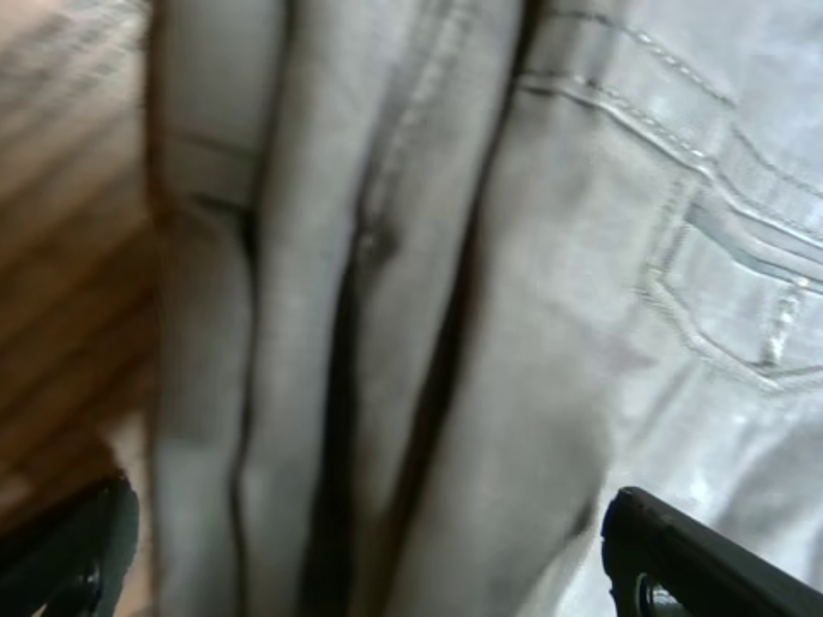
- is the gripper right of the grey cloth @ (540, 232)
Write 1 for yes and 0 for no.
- 0
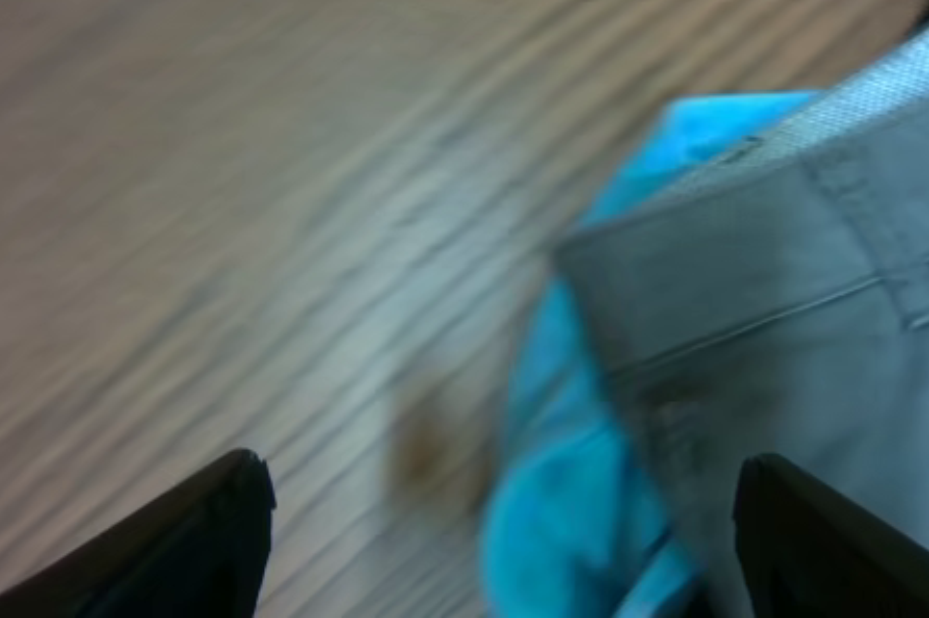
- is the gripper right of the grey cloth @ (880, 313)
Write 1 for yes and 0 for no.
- 0
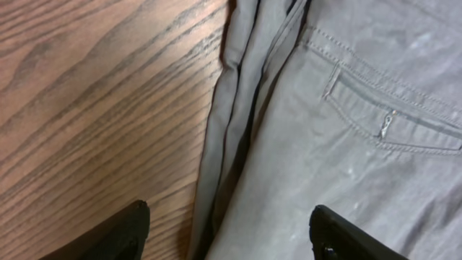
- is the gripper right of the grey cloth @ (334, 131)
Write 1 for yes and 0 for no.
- 0
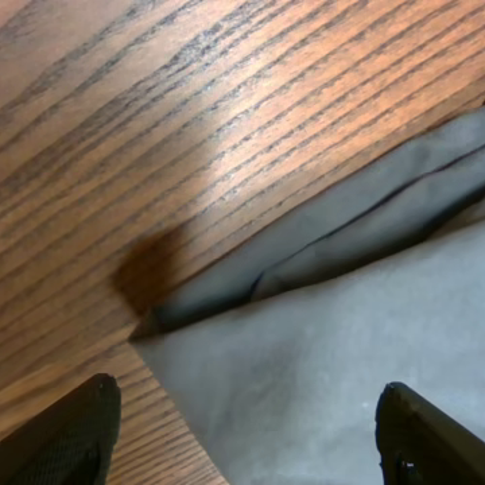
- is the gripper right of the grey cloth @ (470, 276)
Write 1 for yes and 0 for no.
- 0
